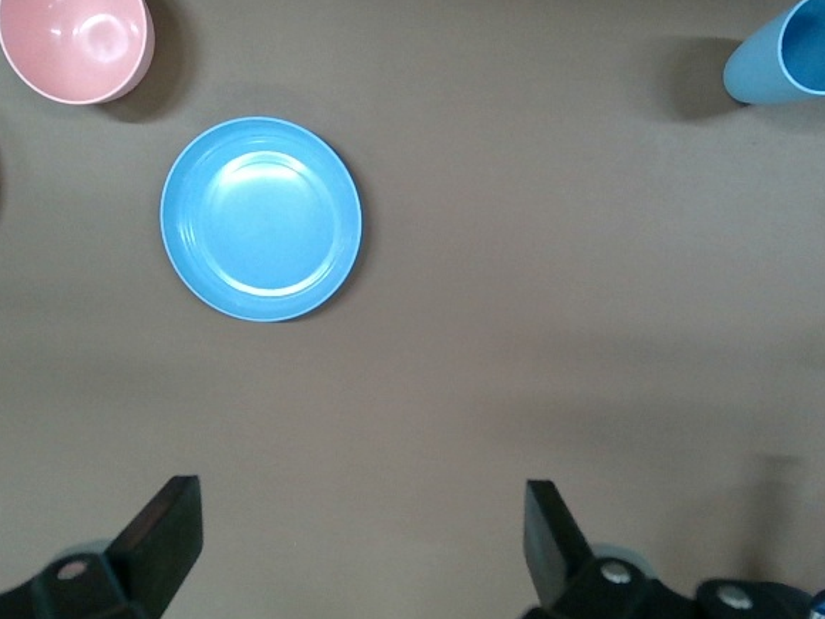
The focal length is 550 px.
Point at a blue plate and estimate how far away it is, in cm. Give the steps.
Location: (261, 201)
Opposite edges: (261, 117), (261, 320)
Size in pixels = 320 - 117 = 203 px
Actual size ≈ 19.8 cm
Depth = focal length * actual size / size in pixels = 550 * 19.8 / 203 = 53.6 cm
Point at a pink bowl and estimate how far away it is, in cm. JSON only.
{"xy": [74, 19], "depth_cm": 52.0}
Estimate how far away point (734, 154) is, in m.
0.525
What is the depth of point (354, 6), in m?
0.520
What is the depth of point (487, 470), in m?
0.584
